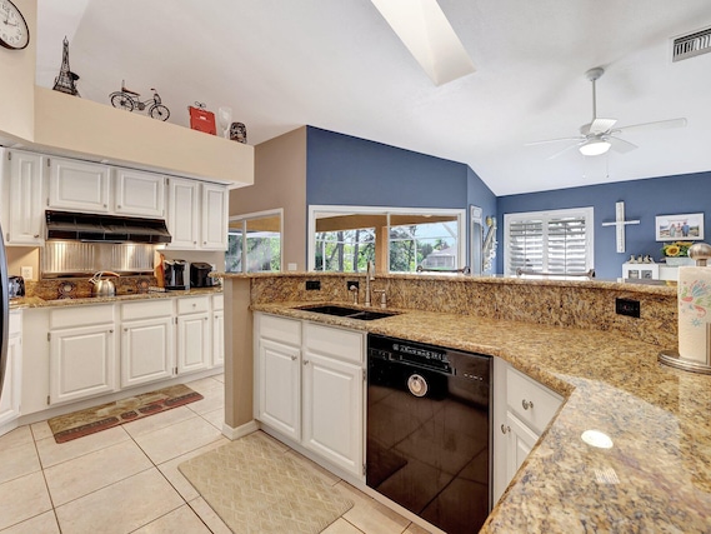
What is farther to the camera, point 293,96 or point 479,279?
point 293,96

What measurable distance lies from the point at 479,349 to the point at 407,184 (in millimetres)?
4282

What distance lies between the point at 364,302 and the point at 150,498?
1643 mm

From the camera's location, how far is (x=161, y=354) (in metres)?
3.23

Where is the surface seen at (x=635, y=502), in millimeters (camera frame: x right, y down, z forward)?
(362, 304, 452)

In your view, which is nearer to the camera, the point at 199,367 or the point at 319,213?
the point at 199,367

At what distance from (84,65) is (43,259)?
2.03 meters

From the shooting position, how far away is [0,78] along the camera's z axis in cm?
221

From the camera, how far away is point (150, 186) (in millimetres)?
3417

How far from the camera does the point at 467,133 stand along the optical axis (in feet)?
14.8

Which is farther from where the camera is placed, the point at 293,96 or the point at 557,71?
the point at 293,96

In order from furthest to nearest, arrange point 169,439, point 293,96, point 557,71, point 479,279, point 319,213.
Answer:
1. point 319,213
2. point 293,96
3. point 557,71
4. point 169,439
5. point 479,279

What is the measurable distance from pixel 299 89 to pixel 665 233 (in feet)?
21.0

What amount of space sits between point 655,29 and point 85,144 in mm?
4396

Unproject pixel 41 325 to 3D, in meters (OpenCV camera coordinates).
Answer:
(-2.38, 0.45, 2.61)

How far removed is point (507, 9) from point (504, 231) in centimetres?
585

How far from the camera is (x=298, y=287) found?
103 inches

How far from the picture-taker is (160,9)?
108 inches

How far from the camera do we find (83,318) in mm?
2780

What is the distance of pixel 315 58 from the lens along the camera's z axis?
3.17 metres

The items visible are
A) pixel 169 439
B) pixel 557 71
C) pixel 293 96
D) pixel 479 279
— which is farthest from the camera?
pixel 293 96

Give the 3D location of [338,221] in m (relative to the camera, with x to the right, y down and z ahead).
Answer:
(-0.26, -0.65, 5.05)

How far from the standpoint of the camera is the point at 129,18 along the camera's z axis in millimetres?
2829
